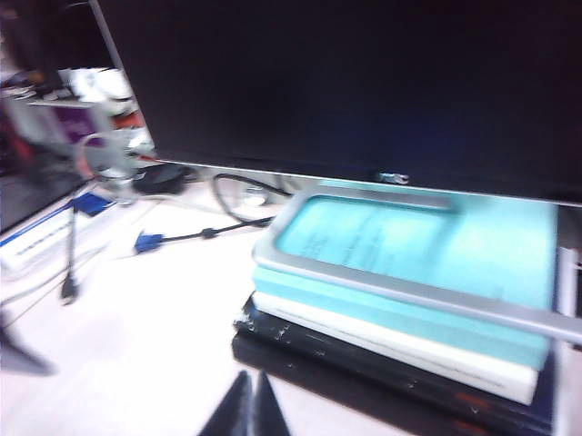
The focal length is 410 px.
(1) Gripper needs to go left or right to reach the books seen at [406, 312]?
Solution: right
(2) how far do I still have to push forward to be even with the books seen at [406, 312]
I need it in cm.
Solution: 19.0
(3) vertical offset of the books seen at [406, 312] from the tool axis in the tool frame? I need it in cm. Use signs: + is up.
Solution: -16.5
